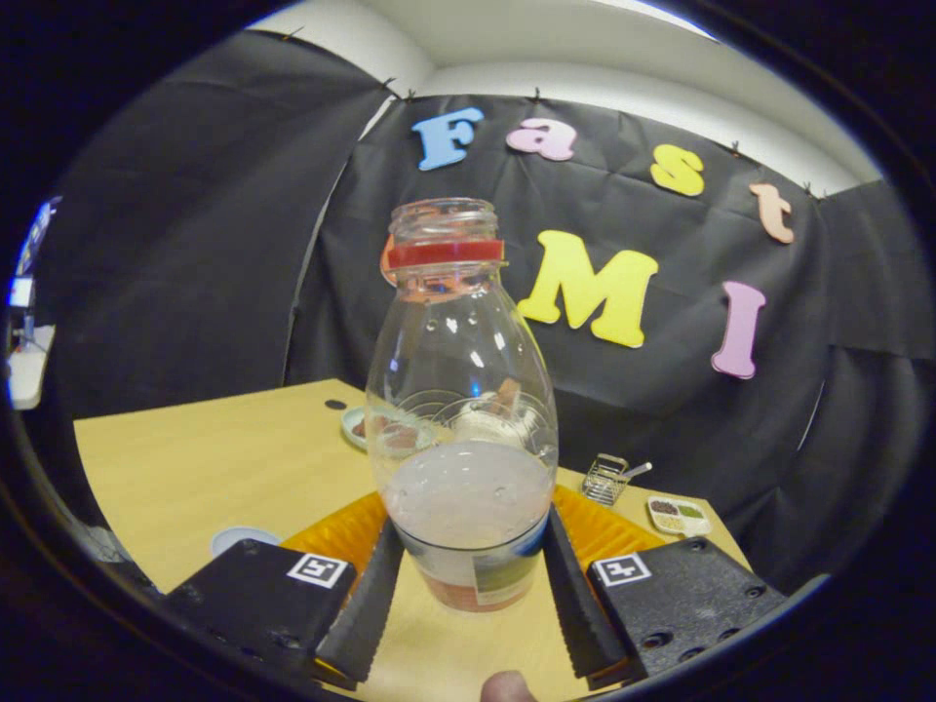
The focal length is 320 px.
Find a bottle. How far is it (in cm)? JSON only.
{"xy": [459, 420], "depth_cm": 8.6}
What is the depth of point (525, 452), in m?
0.09
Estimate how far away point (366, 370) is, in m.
0.98
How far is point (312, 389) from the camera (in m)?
0.85
